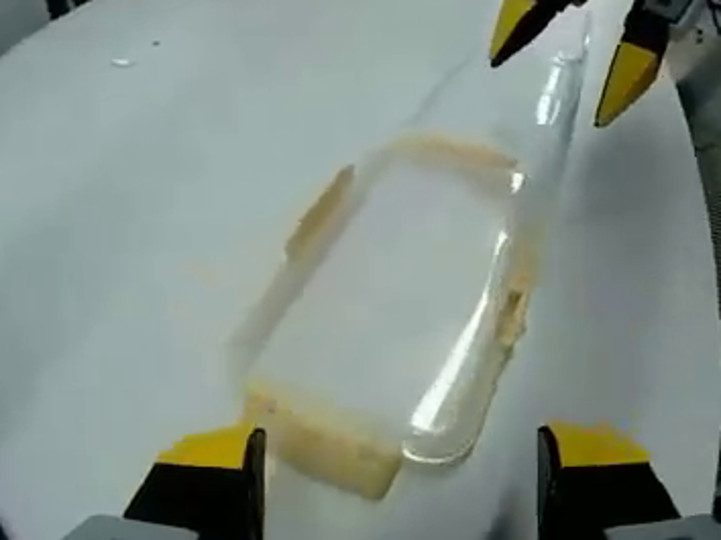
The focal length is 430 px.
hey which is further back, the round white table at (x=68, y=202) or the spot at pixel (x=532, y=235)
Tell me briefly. That's the round white table at (x=68, y=202).
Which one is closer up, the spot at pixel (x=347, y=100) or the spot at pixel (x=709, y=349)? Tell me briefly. Closer: the spot at pixel (x=709, y=349)
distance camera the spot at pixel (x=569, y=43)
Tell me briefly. Looks like 15.0 inches.
